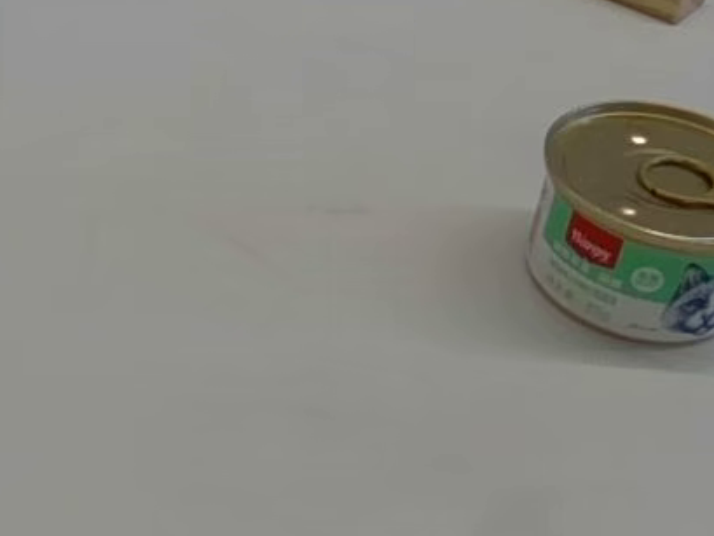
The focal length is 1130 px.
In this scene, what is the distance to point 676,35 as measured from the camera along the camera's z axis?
0.477 meters

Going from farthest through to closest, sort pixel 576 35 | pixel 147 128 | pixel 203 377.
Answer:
pixel 576 35 > pixel 147 128 > pixel 203 377

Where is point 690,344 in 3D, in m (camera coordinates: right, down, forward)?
(0.091, 0.021, 0.312)

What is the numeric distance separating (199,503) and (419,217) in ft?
0.436

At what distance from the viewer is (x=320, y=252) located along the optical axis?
32.8cm

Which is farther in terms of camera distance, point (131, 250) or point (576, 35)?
point (576, 35)

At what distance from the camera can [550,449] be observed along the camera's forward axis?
274 millimetres

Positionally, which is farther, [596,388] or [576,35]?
[576,35]

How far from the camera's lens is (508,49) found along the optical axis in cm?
44.6

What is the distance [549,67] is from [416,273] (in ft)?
0.491

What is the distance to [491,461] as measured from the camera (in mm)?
268

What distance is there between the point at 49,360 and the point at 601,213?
0.145m

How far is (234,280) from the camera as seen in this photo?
12.33 inches

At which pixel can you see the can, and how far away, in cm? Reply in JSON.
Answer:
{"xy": [660, 220], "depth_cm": 29.2}

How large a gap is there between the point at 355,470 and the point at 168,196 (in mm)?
120

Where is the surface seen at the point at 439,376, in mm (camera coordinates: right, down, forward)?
(21, 28, 291)

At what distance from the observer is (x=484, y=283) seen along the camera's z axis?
32.5 centimetres

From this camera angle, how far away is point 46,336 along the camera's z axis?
28.6 centimetres
